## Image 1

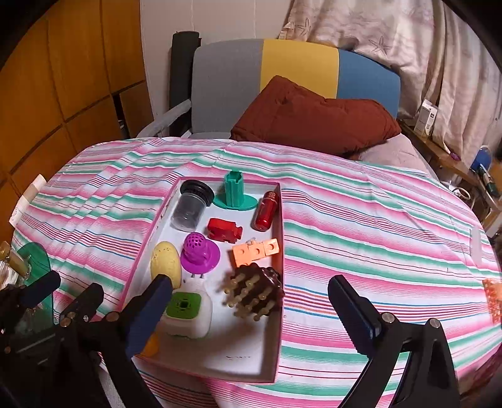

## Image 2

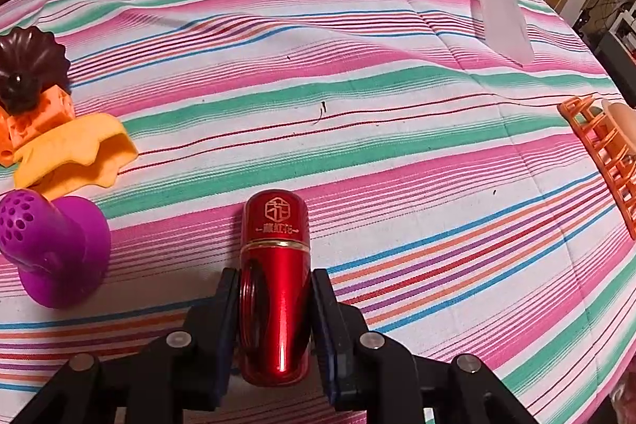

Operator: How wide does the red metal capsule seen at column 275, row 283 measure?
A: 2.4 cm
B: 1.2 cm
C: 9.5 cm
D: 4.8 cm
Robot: A
